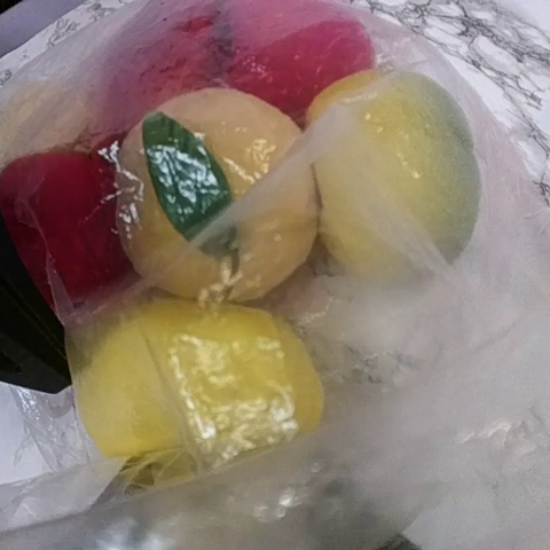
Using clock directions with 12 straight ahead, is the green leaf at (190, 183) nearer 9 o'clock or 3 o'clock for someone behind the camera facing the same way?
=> 9 o'clock
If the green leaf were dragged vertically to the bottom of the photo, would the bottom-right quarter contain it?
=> no
